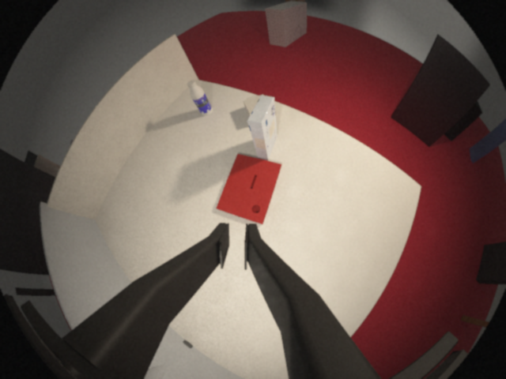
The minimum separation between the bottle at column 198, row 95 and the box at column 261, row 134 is 25.7cm.
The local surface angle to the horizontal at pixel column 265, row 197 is 0 degrees.
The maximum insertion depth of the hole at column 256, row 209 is 1.1cm.
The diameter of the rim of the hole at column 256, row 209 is 2.3cm.
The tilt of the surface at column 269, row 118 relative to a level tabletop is 90 degrees.
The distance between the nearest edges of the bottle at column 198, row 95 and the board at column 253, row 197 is 23.9cm.
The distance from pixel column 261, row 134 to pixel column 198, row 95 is 31.4cm.
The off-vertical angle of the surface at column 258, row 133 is 0 degrees.
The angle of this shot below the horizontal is 71 degrees.
